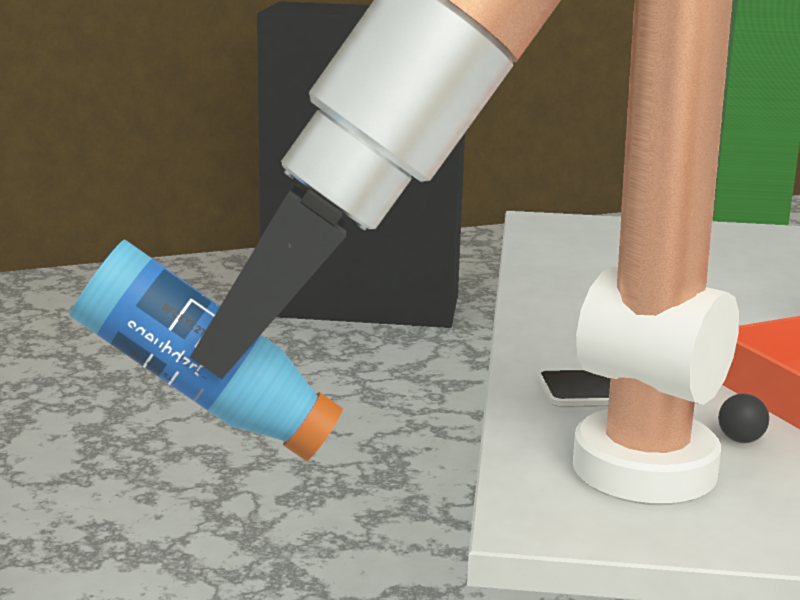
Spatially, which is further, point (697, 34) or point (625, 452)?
point (625, 452)

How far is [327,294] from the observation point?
3.713 meters

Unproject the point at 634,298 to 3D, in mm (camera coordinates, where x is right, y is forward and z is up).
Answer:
(178, 946, 1)

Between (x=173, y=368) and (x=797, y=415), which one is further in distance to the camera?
(x=797, y=415)

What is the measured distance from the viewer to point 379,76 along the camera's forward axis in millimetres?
527

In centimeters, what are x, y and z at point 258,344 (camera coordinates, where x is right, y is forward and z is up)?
(-6.4, 56.4, -2.0)

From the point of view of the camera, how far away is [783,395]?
112.3 centimetres

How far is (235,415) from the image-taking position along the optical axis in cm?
56.0

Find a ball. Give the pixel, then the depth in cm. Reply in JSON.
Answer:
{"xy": [743, 418], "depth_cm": 105.7}

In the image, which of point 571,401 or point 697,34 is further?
point 571,401

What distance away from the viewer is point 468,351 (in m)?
3.537

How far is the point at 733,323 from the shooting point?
975 mm

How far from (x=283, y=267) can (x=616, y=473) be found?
0.514m

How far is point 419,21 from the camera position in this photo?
1.721 ft

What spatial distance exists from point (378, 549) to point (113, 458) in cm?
72.0

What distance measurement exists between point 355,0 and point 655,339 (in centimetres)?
351.7

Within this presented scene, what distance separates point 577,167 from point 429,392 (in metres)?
1.853

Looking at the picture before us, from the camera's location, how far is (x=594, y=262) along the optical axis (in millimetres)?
1557
